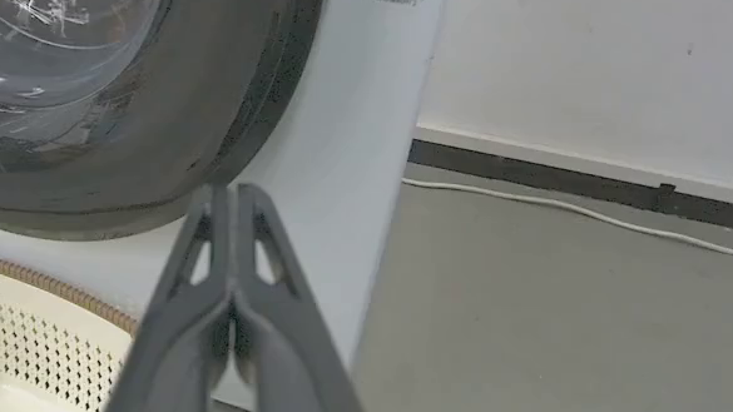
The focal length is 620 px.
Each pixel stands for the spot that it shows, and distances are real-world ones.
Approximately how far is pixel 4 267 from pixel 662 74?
2.769 ft

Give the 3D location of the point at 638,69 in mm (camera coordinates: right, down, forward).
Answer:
(353, -184, 901)

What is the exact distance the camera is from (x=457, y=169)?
1024mm

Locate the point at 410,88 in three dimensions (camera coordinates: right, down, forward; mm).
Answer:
(24, -69, 370)

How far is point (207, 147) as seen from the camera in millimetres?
368

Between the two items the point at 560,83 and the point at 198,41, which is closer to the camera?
the point at 198,41

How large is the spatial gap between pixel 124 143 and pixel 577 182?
77.6 centimetres

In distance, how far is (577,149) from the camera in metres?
0.98

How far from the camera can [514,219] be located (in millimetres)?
971

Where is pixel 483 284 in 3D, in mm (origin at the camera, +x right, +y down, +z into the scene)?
(144, 100, 852)

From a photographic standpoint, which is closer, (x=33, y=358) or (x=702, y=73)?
(x=33, y=358)

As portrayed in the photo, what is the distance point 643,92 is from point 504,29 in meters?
0.20

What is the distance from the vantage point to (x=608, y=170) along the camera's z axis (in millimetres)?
987

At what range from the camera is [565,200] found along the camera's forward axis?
100.9cm

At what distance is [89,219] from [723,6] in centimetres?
80.4

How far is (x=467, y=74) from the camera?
0.94 meters

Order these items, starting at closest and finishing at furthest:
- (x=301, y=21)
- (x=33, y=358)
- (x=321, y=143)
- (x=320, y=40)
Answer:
1. (x=301, y=21)
2. (x=320, y=40)
3. (x=321, y=143)
4. (x=33, y=358)

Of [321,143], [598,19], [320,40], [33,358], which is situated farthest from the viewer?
[598,19]

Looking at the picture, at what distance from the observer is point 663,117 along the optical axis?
0.94 meters

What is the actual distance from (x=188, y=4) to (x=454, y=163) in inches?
28.75

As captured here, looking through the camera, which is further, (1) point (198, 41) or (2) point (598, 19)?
(2) point (598, 19)

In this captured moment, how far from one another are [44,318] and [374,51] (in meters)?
0.40

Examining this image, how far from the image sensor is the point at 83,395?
1.842 feet
